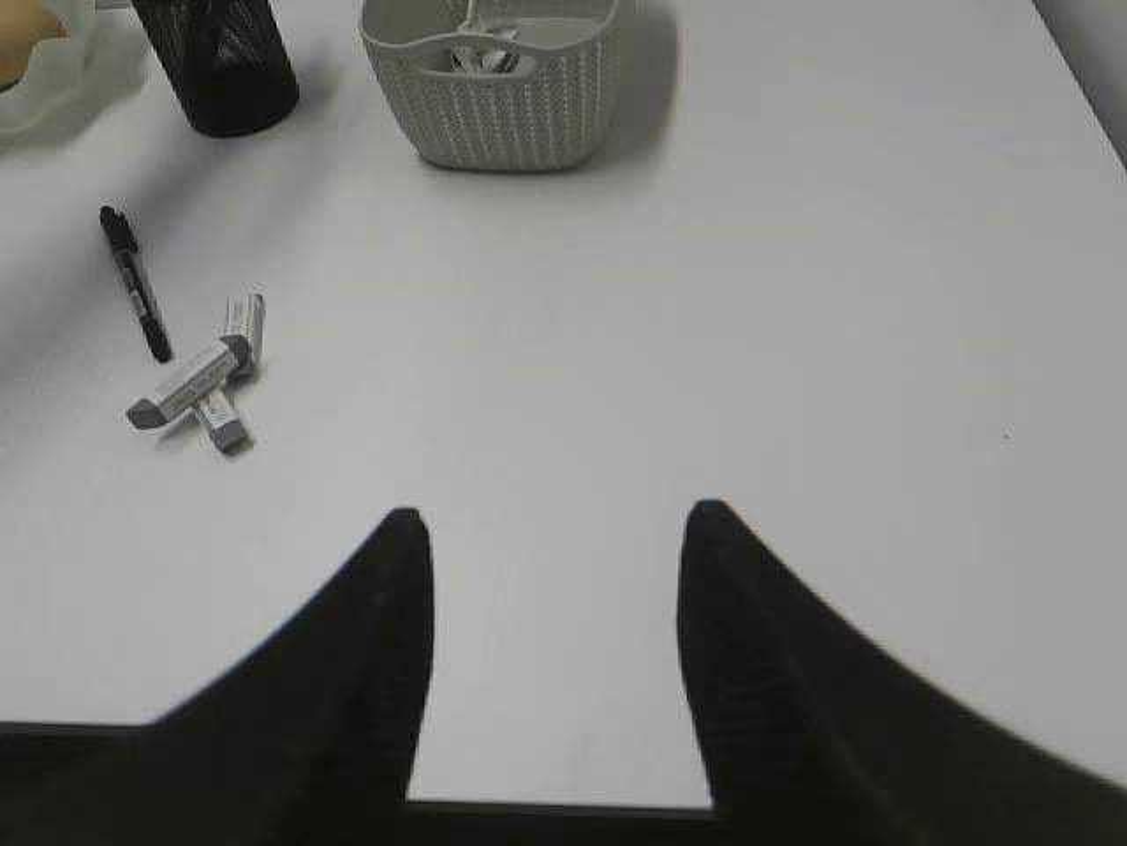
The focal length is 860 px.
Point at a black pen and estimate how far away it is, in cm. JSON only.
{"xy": [118, 237], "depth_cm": 51.3}
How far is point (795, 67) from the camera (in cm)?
57.2
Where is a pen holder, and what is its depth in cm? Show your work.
Pixel: (220, 48)
Opposite edges: (170, 75), (279, 35)
Span in pixels = √((279 - 170)² + (75 - 35)²) = 116 px
Actual span ≈ 7.4 cm
Distance from the camera = focal length × actual span / span in pixels = 860 × 7.4 / 116 = 54.9 cm
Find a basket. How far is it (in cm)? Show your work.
Pixel: (537, 115)
Opposite edges: (381, 85), (620, 85)
Span in pixels = 620 - 381 = 239 px
Actual span ≈ 13.8 cm
Distance from the camera = focal length × actual span / span in pixels = 860 × 13.8 / 239 = 49.7 cm
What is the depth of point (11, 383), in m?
0.456
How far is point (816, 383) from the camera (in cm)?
41.2
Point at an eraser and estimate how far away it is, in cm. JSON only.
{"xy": [229, 353], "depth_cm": 42.7}
